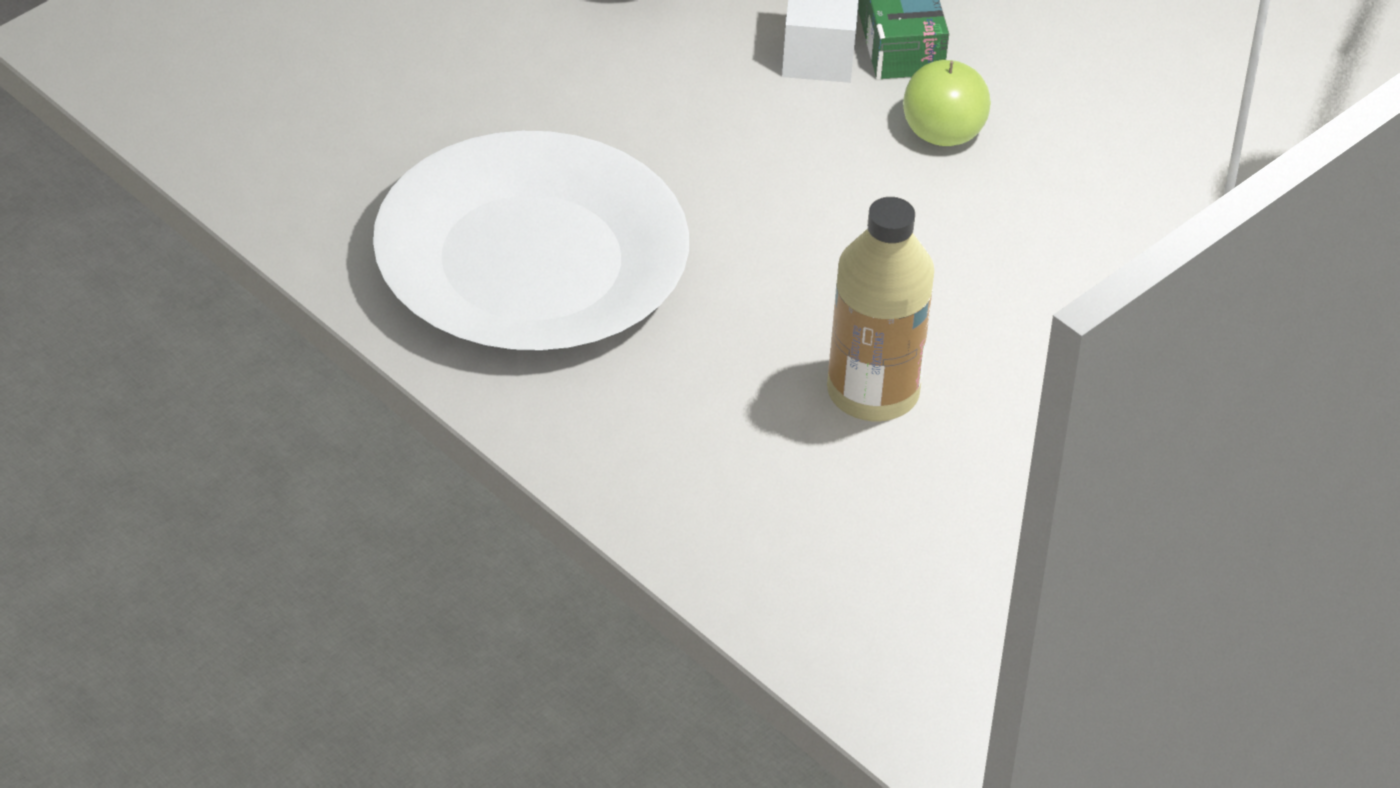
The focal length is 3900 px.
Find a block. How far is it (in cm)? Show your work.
Position in the image: (820, 39)
Edge pixels: (785, 35), (854, 41)
Span in pixels = sqrt((854 - 785)**2 + (41 - 35)**2) = 69 px
Physical span ~ 5.0 cm
Depth = focal length * physical span / span in pixels = 3900 * 5.0 / 69 = 282.6 cm
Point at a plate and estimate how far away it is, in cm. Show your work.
Position in the image: (531, 240)
Edge pixels: (373, 240), (688, 240)
Span in pixels = 688 - 373 = 315 px
Physical span ~ 21.4 cm
Depth = focal length * physical span / span in pixels = 3900 * 21.4 / 315 = 265.0 cm
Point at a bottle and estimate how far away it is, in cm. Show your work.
Position in the image: (881, 316)
Edge pixels: (834, 303), (929, 313)
Span in pixels = sqrt((929 - 834)**2 + (313 - 303)**2) = 96 px
Physical span ~ 6.2 cm
Depth = focal length * physical span / span in pixels = 3900 * 6.2 / 96 = 251.9 cm
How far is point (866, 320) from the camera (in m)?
2.517
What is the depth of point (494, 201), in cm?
270.8
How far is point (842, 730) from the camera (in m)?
2.399
